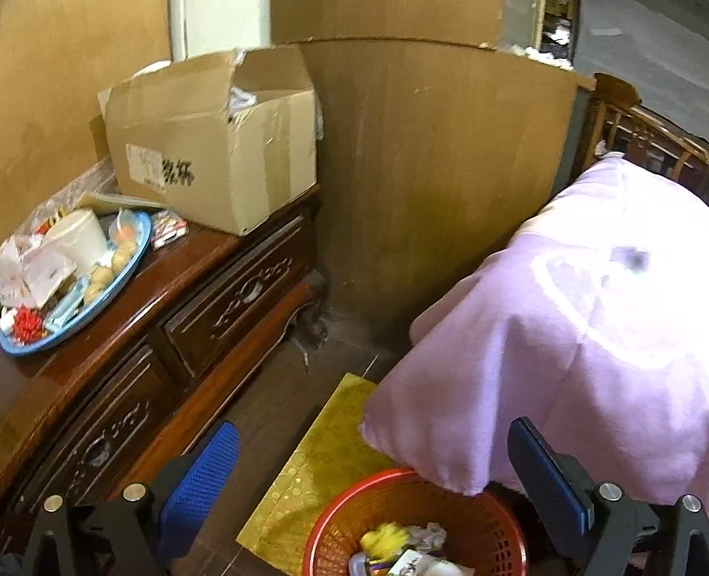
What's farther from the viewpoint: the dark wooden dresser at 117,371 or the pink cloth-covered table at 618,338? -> The farther one is the dark wooden dresser.
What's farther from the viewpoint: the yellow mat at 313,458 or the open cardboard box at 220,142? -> The farther one is the yellow mat.
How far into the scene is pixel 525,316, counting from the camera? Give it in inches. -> Pixel 525,316 sits about 8.6 in away.
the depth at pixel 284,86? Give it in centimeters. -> 46.8 cm.
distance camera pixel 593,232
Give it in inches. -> 11.1 in.
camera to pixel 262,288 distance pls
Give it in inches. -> Roughly 22.1 in from the viewpoint.
